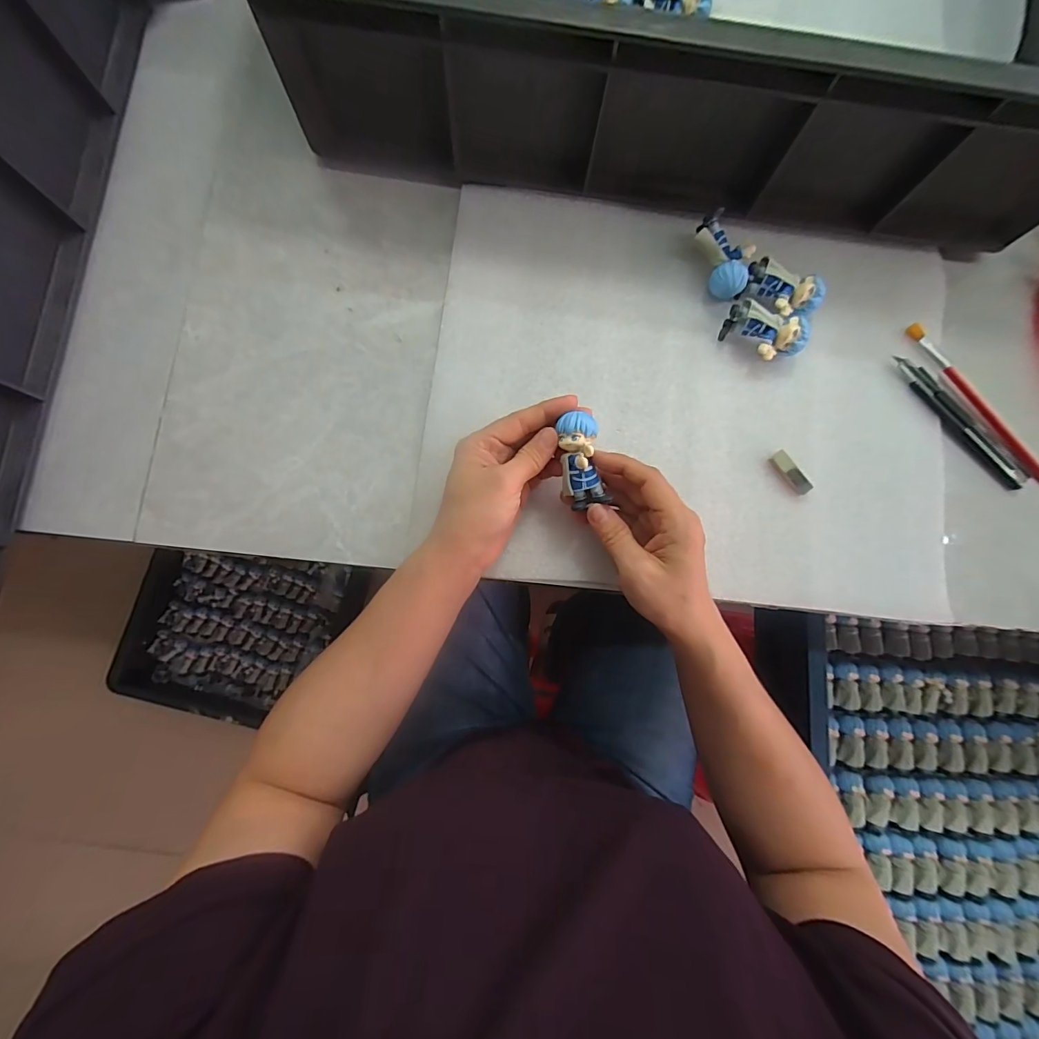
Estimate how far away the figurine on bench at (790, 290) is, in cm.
35.5
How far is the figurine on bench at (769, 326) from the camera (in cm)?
35.2
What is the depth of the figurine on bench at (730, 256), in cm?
35.9
